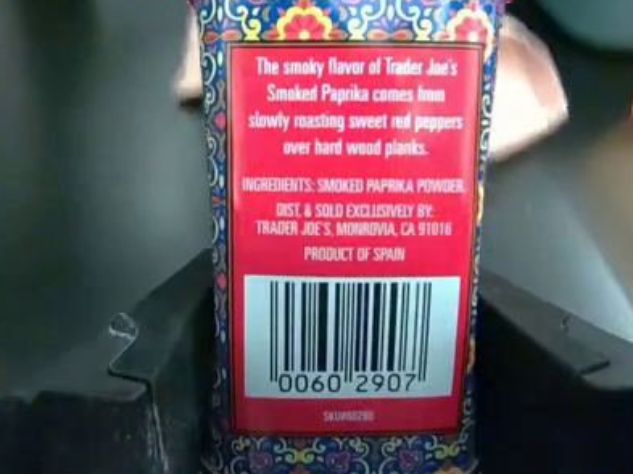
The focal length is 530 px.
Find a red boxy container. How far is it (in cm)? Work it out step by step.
Position in the image: (348, 18)
Endpoints: (213, 206), (480, 206)
Size in pixels = 480 - 213 = 267 px
True size ~ 3.7 cm
Distance = focal length * true size / size in pixels = 530 * 3.7 / 267 = 7.3 cm
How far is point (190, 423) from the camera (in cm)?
7.5
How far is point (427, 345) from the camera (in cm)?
7.4
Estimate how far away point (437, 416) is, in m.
0.076
